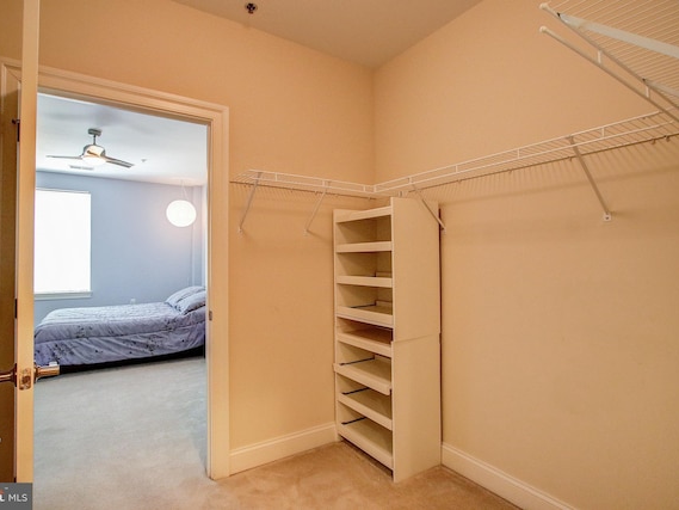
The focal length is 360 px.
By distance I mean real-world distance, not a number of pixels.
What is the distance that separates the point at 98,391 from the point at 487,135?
4128 millimetres

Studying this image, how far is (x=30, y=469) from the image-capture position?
923mm

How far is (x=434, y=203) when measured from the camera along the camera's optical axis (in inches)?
87.5

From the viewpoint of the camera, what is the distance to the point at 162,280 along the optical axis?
6353 mm

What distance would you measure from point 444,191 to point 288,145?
1042 mm

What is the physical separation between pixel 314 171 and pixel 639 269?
1801 mm

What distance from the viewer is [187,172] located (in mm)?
5631

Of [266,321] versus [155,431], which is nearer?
[266,321]

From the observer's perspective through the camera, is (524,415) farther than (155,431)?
No

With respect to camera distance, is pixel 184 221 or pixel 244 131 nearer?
pixel 244 131

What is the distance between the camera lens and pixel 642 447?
1.46m

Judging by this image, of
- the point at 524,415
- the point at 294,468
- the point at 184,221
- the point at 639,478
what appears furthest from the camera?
the point at 184,221

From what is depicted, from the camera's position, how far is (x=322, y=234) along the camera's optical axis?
8.14 ft

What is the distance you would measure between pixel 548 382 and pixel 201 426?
2.44 metres

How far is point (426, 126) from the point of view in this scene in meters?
2.33

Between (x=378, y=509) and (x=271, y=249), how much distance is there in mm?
1523

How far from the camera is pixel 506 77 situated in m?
1.90

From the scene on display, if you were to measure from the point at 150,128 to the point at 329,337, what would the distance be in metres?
2.86

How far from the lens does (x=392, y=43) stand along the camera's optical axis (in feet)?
7.88

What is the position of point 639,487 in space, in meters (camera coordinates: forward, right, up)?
(1.47, 1.20, -0.93)

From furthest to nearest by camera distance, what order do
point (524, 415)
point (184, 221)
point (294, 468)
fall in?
point (184, 221) → point (294, 468) → point (524, 415)

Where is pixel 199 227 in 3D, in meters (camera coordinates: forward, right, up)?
(6.62, -2.59, 0.51)

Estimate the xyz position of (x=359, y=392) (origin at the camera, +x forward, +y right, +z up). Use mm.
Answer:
(2504, 138, -951)
